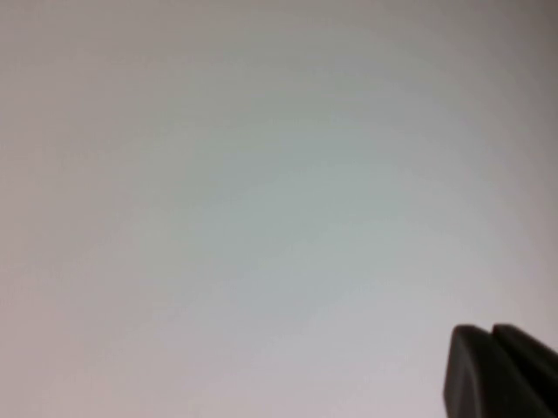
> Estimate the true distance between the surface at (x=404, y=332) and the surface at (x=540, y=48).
0.370 metres.
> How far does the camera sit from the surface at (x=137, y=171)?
0.533 metres.
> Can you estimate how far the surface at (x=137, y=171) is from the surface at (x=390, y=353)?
0.336 metres.
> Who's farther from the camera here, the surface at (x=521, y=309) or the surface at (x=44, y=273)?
The surface at (x=521, y=309).
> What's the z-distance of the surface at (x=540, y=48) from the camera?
0.627 metres.
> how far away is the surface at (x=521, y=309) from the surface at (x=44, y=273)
0.528 metres.
